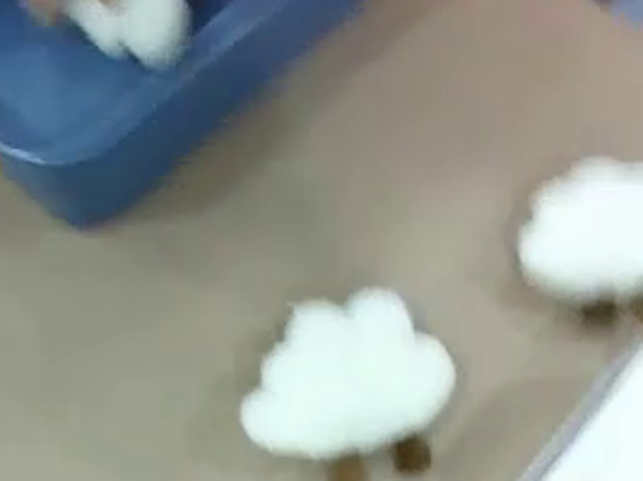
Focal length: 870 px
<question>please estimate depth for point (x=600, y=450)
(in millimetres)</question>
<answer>367</answer>
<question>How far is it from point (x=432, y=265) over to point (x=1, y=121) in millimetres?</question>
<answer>266</answer>
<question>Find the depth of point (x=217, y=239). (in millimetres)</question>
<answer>476</answer>
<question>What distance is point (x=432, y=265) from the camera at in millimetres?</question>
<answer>476</answer>
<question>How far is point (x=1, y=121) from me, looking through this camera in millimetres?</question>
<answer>497</answer>
